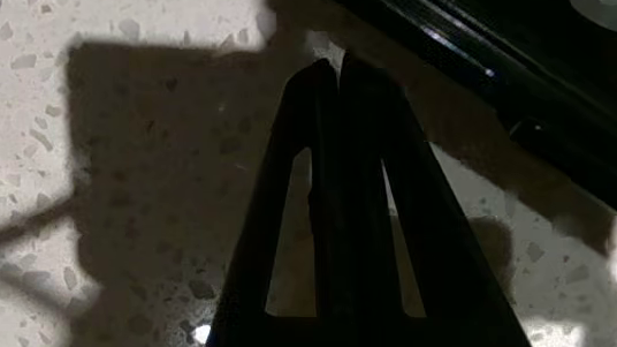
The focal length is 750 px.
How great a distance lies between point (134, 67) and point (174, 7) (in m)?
0.016

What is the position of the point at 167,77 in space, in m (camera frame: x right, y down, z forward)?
(-0.030, -0.020, 0.156)

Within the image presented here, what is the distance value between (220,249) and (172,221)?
0.041ft

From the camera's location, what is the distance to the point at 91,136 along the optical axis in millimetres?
162

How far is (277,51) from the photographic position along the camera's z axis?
0.152 meters

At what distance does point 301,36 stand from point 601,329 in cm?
9.0

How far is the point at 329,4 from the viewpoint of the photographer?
5.83 inches

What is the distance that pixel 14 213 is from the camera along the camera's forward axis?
17.0cm

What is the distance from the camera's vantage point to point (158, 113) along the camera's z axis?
159mm

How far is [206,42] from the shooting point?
15.3 centimetres

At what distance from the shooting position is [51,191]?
16.8 cm

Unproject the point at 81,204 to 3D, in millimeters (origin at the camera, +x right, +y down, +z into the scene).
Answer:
(-52, 7, 168)

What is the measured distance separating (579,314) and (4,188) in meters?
0.131

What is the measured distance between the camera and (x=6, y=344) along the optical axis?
0.182 metres

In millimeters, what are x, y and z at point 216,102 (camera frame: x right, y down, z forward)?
(-20, -15, 157)

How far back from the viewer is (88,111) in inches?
6.31
